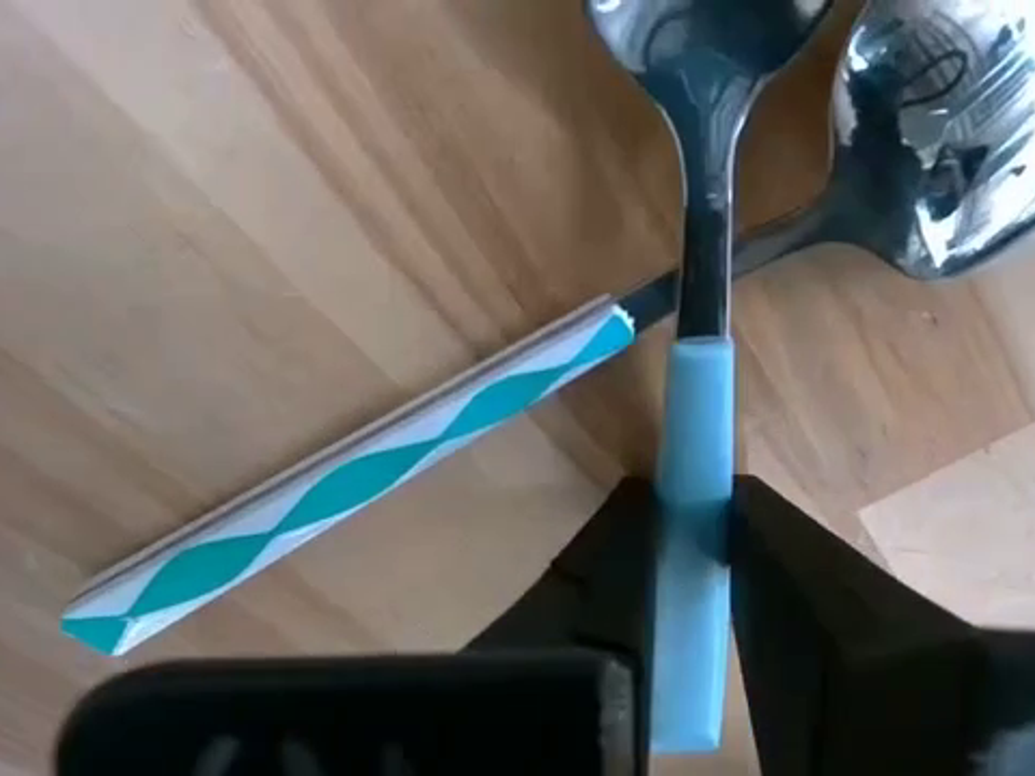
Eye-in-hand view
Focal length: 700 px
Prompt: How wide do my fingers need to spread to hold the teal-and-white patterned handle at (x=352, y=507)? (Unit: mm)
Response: 10

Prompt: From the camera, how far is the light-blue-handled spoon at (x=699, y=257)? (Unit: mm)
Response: 86

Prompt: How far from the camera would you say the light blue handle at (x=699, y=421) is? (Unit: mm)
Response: 92

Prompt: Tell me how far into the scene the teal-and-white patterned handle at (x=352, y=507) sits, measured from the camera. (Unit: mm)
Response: 109

